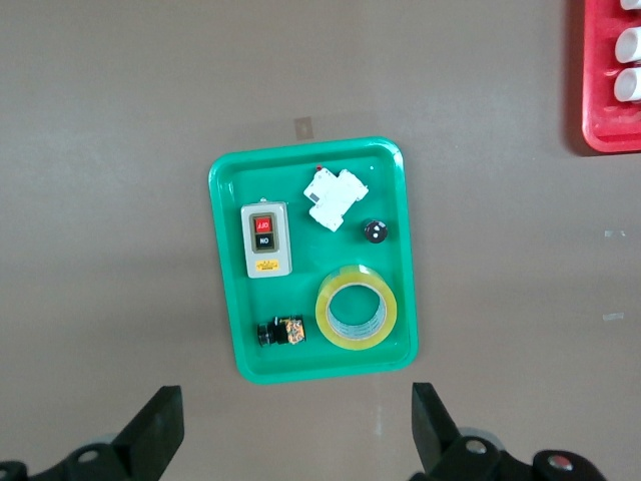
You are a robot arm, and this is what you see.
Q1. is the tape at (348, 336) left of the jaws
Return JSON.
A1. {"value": false}

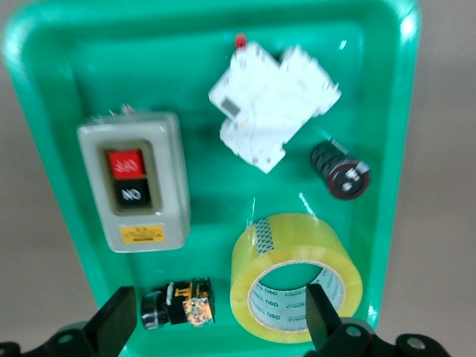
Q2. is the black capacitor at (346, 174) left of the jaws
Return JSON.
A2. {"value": false}

